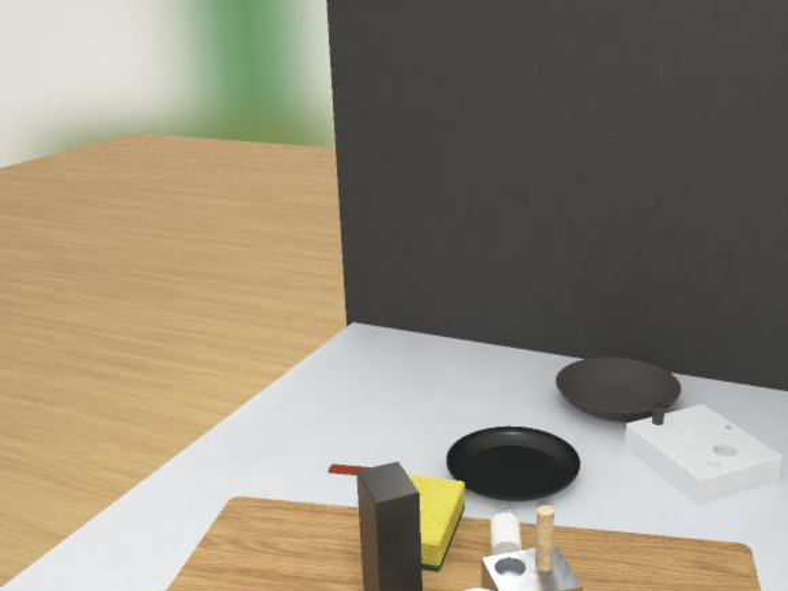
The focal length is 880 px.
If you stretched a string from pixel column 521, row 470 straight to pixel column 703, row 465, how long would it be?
19.3 cm.
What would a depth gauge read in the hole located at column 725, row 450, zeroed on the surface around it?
1.2 cm.
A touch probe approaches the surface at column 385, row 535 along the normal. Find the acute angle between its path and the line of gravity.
90 degrees.
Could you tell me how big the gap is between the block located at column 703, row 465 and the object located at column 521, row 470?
6.9 cm.
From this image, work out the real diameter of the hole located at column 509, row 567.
2.8 cm.
